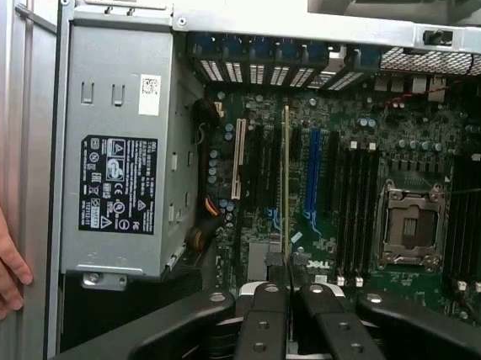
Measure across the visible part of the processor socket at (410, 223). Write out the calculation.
Physical size ≈ 8.3 cm
Endpoints: (408, 264), (412, 190)
Apparent size = √((412 - 408)² + (264 - 190)²) = 74 px
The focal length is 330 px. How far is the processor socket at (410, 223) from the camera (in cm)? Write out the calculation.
Depth = focal length · physical size / apparent size = 330 · 8.3 / 74 = 37.0 cm
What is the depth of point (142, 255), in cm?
22.2
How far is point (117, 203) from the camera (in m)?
0.219
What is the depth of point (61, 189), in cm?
21.5
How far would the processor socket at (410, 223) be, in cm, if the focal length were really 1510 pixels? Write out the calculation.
Depth = focal length · physical size / apparent size = 1510 · 8.3 / 74 = 169.4 cm
